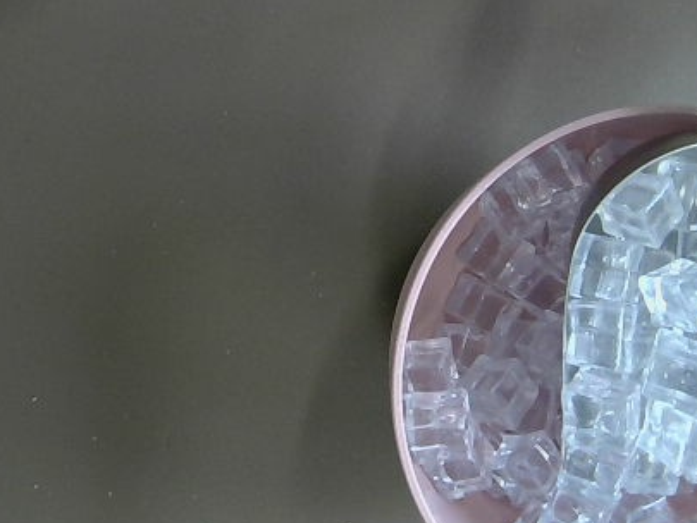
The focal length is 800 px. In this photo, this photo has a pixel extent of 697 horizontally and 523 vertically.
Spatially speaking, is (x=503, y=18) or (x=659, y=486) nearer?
(x=659, y=486)

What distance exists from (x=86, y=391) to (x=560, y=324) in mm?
206

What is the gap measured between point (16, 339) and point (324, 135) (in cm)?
16.4

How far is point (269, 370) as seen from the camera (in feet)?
1.204

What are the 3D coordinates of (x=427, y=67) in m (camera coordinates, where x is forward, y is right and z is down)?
(0.367, 0.037, -0.090)

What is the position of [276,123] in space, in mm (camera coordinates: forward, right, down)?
(357, -33, -63)

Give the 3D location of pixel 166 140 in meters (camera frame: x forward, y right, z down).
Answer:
(0.350, -0.081, -0.054)

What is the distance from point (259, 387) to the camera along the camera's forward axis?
367mm

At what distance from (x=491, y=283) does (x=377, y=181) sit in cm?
7.0

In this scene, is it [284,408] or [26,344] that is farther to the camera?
[284,408]

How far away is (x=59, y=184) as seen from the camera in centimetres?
34.3

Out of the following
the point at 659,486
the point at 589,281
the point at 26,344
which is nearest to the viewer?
the point at 589,281

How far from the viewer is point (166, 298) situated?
0.356 meters

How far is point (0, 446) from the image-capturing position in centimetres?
34.9

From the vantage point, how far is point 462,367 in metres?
0.339

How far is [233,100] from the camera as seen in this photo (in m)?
0.353

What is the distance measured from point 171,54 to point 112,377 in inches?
5.79

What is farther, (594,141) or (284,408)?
(284,408)

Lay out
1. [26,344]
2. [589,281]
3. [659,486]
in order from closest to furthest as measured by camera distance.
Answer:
[589,281] < [659,486] < [26,344]

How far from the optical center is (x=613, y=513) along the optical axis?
316 millimetres

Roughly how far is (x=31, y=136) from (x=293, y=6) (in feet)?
0.426

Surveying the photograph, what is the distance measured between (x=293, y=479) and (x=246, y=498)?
23 millimetres

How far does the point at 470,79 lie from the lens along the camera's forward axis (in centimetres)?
37.1
